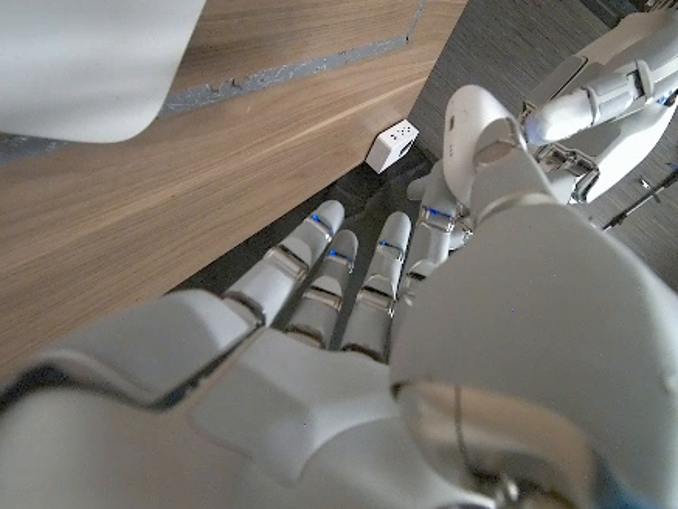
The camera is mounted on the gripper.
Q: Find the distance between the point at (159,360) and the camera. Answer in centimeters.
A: 6.7
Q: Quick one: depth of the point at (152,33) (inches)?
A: 9.5
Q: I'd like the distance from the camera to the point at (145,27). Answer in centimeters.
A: 23.5
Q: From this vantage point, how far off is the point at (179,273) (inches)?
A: 19.2
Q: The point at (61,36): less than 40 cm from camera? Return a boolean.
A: True
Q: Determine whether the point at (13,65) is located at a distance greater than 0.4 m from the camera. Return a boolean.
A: False
